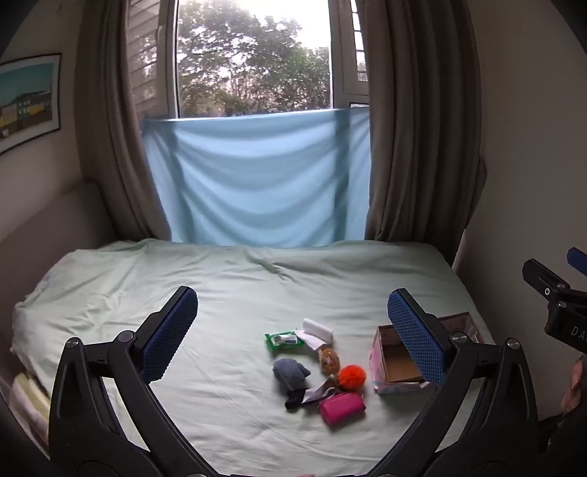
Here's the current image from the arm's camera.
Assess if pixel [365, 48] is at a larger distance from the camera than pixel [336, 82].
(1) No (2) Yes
1
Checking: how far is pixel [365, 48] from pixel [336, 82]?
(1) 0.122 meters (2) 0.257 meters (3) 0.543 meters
2
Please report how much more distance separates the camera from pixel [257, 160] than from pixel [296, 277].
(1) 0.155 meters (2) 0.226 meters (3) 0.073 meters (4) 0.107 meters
2
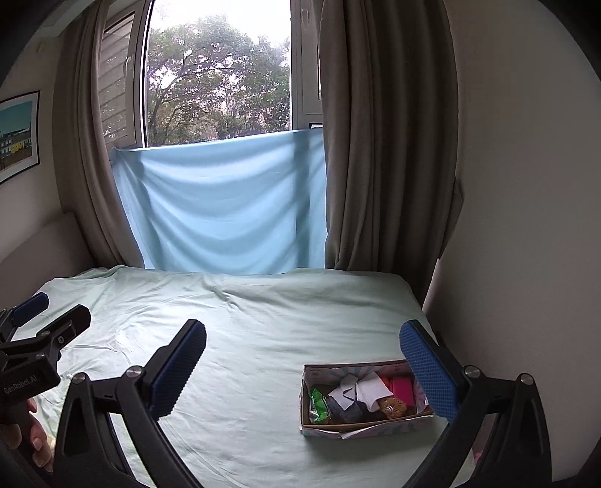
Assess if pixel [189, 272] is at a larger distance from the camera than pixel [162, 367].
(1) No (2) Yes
2
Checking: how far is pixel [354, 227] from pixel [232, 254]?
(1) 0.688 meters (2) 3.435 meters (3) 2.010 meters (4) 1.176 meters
1
